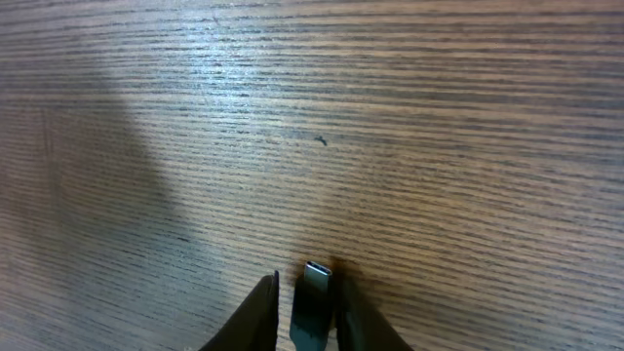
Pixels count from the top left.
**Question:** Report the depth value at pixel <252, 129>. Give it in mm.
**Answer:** In camera coordinates, pixel <252, 129> has a depth of 99 millimetres.

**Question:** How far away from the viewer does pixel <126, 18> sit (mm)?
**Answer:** The z-distance from the camera to pixel <126, 18> is 107 millimetres.

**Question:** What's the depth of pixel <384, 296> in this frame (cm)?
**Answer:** Pixel <384, 296> is at a depth of 9.5 centimetres.

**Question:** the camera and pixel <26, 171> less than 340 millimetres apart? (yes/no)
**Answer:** yes

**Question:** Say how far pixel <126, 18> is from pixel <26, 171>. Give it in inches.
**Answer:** The distance from pixel <126, 18> to pixel <26, 171> is 3.3 inches.

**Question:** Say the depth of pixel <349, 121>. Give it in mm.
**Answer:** The camera sees pixel <349, 121> at a depth of 90 millimetres.

